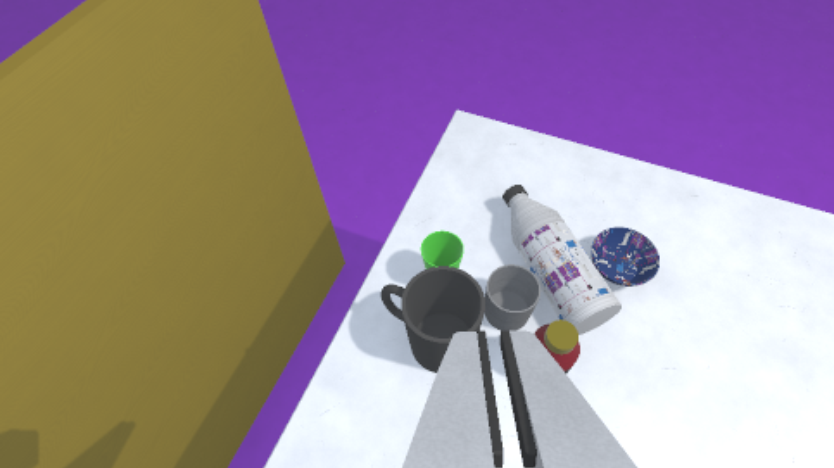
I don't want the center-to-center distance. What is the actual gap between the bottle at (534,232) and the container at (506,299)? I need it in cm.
~1.2 centimeters
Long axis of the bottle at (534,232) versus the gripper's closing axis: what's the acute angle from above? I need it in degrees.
~67 degrees
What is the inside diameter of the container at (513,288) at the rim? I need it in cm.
~5.5 centimeters
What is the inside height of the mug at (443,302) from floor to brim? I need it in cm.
~9.8 centimeters
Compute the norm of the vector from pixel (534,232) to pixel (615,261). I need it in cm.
~12.4 centimeters
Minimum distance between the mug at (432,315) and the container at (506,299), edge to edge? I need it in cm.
~1.8 centimeters
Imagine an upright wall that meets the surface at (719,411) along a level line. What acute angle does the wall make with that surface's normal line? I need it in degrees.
~0 degrees
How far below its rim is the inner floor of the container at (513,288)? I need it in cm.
~5.7 centimeters
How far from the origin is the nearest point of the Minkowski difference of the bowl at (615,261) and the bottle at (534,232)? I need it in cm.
~0.7 centimeters
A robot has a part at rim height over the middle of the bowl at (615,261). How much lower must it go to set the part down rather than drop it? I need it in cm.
~2.7 centimeters
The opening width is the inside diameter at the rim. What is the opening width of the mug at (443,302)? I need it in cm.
~7.3 centimeters
